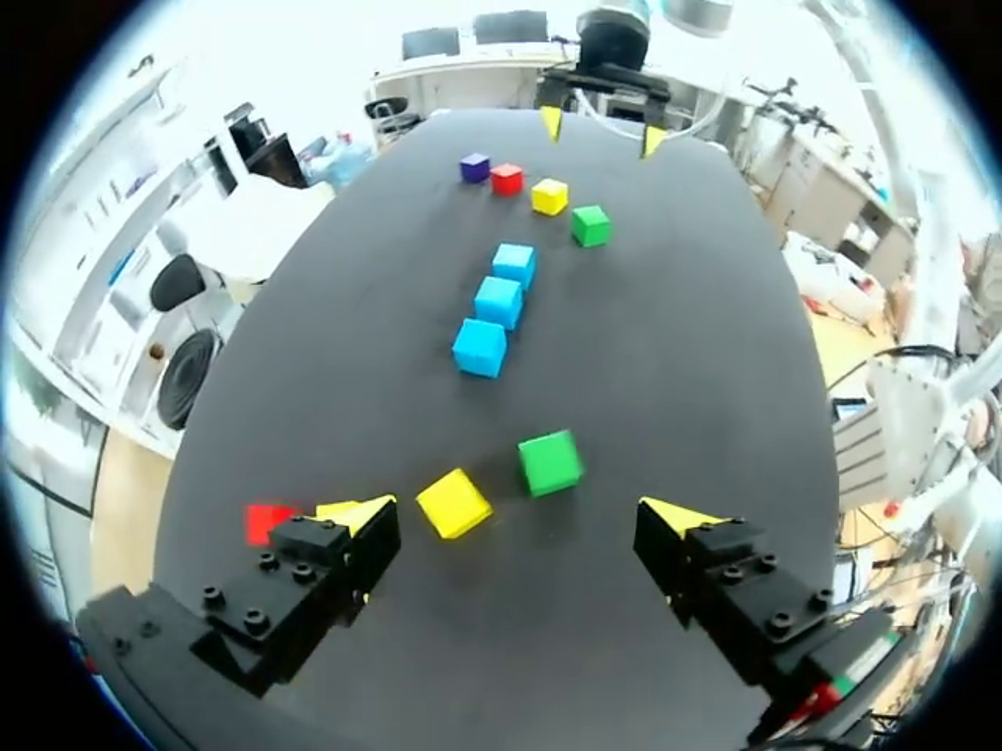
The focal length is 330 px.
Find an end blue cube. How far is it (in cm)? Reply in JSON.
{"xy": [478, 348], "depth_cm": 22.9}
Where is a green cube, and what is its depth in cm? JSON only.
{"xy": [551, 462], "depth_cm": 19.1}
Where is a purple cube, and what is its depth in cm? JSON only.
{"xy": [475, 168], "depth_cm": 36.9}
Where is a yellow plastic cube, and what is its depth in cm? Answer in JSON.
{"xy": [454, 504], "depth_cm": 18.0}
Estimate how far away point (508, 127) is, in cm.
50.3
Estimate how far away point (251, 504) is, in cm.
20.0
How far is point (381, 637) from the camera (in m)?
0.160
